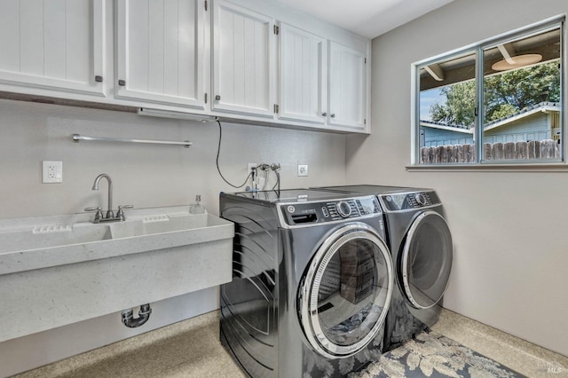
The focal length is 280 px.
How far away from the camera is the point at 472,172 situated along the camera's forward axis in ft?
6.64

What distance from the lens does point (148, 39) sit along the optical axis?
5.02ft

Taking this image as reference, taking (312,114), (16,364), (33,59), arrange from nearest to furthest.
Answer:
(33,59)
(16,364)
(312,114)

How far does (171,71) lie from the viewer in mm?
1610

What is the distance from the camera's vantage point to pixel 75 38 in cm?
136

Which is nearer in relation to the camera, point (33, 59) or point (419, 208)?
point (33, 59)

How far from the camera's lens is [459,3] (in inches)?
80.5

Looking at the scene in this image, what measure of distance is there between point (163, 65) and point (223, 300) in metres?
1.53

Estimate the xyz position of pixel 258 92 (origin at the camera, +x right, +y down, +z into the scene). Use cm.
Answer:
(-18, -68, 195)

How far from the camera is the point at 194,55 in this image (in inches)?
66.0

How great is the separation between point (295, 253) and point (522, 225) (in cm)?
157

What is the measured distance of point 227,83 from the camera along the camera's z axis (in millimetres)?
1808

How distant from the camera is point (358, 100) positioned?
2.56 metres

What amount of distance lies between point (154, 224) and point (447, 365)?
6.50 ft

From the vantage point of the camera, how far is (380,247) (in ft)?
5.17

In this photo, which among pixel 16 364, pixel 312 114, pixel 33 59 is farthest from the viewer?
pixel 312 114

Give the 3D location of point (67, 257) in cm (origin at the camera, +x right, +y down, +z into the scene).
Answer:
(-87, 27, 111)

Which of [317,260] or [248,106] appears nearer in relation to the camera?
[317,260]

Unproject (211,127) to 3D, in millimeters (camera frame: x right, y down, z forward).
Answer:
(-544, -464, 2084)

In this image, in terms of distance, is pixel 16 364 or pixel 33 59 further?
pixel 16 364

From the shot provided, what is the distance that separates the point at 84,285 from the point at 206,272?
53 cm

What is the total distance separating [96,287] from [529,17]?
111 inches

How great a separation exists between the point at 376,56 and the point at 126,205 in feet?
8.12
